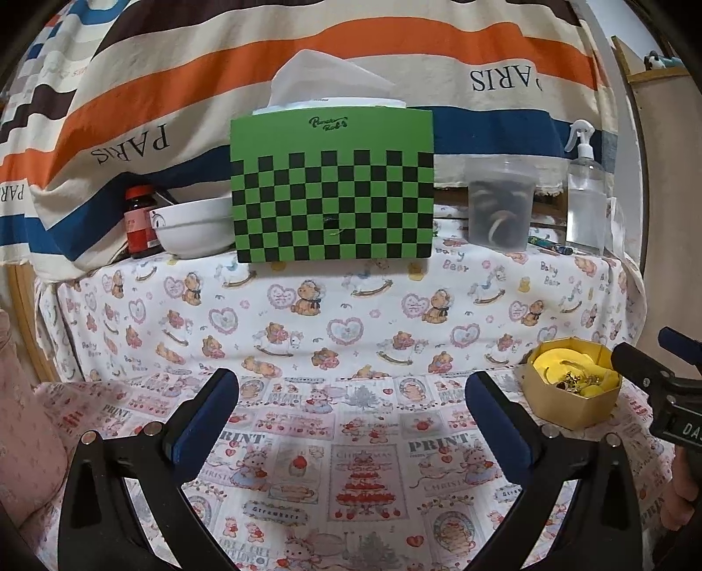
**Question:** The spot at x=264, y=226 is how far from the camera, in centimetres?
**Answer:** It's 21.4 cm away.

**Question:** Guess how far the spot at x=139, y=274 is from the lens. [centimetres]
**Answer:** The camera is 25.1 cm from the spot at x=139, y=274.

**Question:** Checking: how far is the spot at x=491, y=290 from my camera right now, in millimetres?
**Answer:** It's 260 mm away.

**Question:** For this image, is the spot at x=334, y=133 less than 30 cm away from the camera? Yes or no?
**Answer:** Yes

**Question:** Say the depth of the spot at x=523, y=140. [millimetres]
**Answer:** It's 255 mm away.

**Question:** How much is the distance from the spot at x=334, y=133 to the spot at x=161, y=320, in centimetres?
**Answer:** Roughly 27.9 cm.

